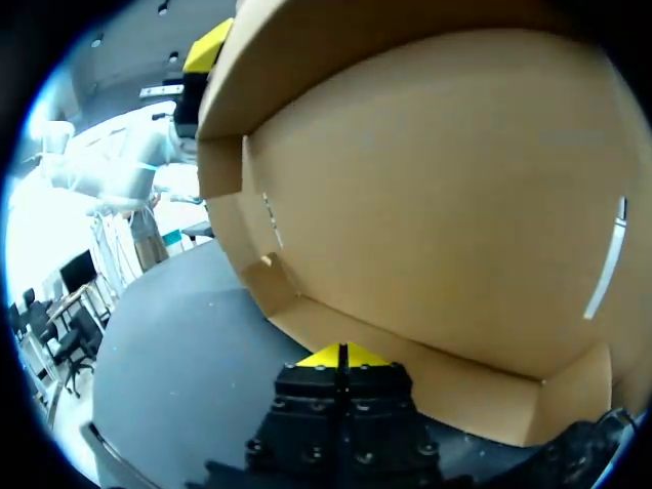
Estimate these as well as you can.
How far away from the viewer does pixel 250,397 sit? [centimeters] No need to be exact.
9 centimeters
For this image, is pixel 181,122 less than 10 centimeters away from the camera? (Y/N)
N
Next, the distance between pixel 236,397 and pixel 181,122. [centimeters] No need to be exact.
23 centimeters
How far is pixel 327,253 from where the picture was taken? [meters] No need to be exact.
0.12 meters
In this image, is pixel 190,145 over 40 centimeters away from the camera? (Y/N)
N
